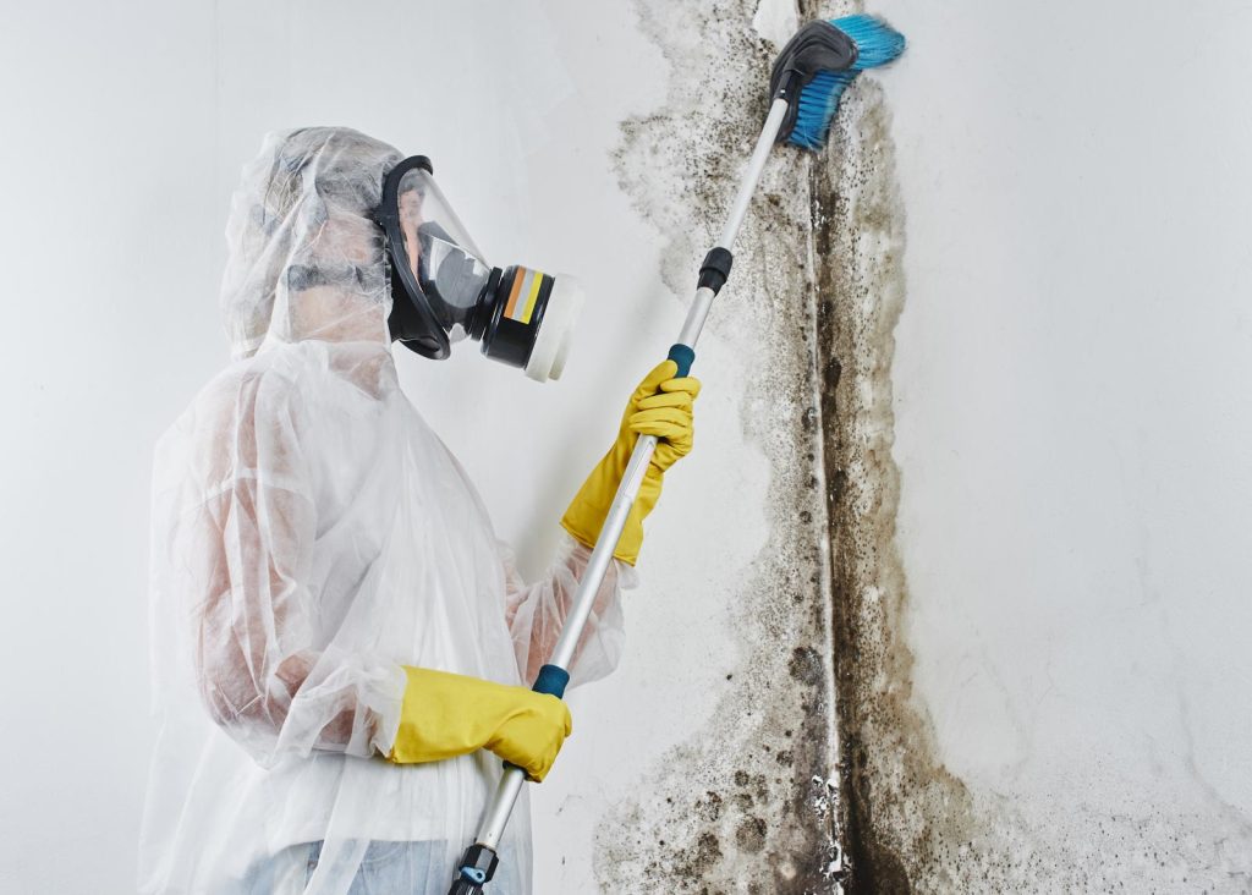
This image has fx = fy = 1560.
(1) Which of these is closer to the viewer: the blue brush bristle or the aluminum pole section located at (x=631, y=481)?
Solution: the aluminum pole section
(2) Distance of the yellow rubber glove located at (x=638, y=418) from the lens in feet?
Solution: 5.2 feet
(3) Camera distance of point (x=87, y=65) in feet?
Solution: 4.9 feet
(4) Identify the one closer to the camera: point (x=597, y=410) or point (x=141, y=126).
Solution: point (x=141, y=126)
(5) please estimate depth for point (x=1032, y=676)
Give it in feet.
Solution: 4.8 feet
